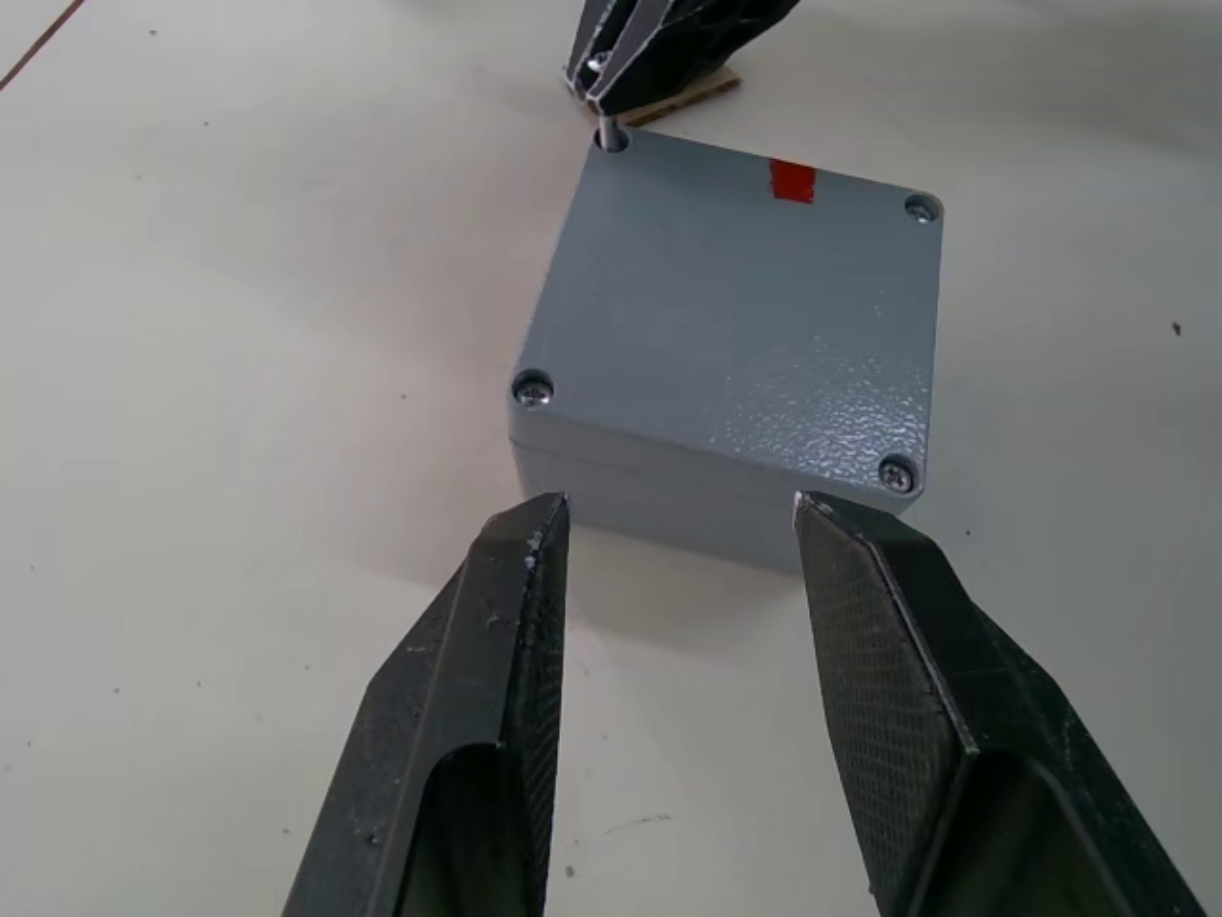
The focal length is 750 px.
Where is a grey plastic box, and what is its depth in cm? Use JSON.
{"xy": [728, 352], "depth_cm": 13.5}
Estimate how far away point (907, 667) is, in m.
0.064
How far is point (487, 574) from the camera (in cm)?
7.3
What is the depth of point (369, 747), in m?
0.060
